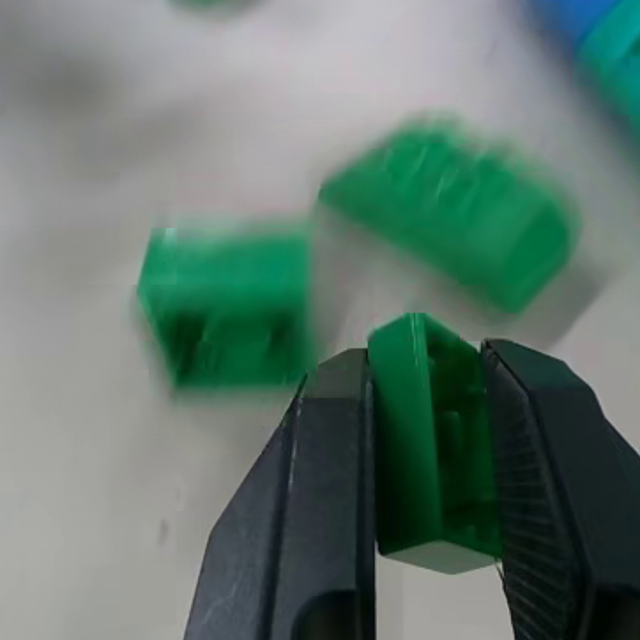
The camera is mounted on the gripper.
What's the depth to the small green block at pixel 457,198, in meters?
Maybe 0.168 meters.

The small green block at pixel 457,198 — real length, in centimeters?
5.6 centimeters end to end.

